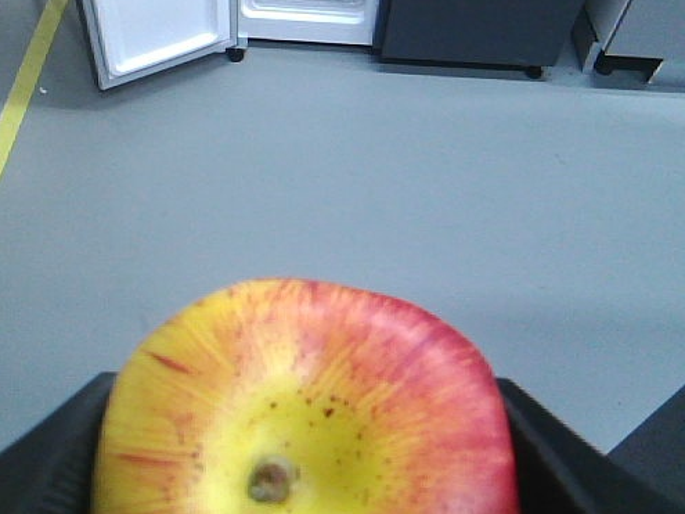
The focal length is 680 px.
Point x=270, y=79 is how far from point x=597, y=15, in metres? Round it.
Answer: 0.89m
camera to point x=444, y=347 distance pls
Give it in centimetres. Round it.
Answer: 11cm
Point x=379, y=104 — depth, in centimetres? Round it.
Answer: 177cm
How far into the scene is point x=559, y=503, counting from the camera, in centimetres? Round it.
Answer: 9cm
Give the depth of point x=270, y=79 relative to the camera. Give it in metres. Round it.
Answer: 1.79m
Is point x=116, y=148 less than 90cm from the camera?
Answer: nope
